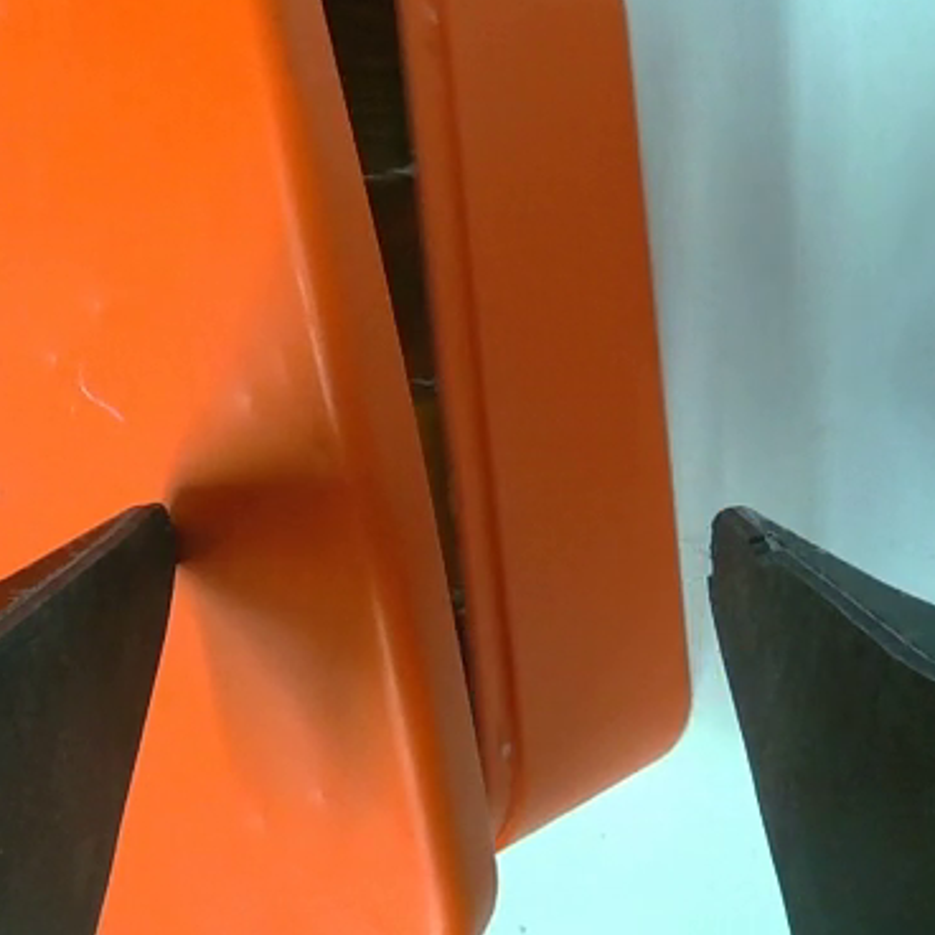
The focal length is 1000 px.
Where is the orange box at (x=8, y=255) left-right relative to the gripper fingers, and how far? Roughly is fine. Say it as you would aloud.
Left by six centimetres.
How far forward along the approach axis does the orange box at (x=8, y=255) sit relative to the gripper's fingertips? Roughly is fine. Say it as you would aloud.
Three centimetres.
